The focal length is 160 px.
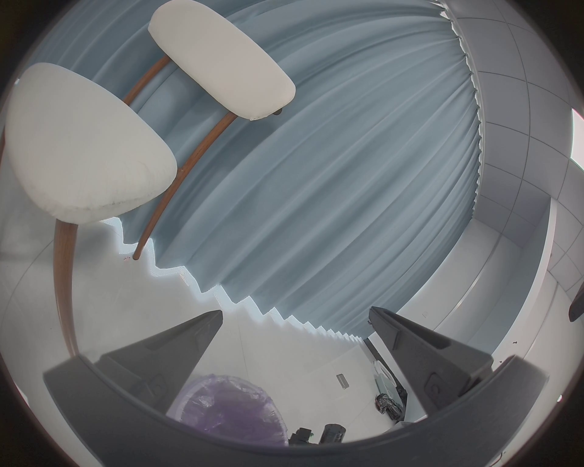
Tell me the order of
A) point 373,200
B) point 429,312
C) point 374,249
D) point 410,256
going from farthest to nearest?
point 429,312 → point 410,256 → point 374,249 → point 373,200

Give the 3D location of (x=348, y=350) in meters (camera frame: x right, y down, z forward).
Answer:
(0.584, 1.202, 1.345)

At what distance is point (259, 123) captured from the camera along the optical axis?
0.431 metres

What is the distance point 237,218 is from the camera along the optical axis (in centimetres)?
57.2

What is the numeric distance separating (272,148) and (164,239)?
0.491 meters

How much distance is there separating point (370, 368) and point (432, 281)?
4.850 feet

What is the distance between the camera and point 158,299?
42.7cm

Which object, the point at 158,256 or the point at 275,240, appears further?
the point at 275,240

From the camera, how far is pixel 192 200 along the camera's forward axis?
18.29 inches

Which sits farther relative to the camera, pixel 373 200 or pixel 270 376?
pixel 373 200

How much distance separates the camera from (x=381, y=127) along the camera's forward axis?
609 millimetres

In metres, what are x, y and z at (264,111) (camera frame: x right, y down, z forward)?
(-0.058, -0.265, 0.285)

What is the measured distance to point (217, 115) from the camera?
0.350 m

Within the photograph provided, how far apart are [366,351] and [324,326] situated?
1.182 meters

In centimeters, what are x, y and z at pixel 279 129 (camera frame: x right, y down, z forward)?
(-3.8, -31.4, 42.0)

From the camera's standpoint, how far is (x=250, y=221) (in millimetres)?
563

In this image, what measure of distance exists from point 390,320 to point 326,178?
0.655 meters

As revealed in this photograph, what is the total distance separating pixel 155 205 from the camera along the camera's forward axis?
1.256ft

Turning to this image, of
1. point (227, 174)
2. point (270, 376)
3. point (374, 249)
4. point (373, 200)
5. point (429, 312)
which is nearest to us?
point (227, 174)

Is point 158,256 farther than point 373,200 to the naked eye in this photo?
No

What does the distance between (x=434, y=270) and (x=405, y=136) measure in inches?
82.99

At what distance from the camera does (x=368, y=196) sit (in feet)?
2.448

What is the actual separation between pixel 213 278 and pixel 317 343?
939 mm
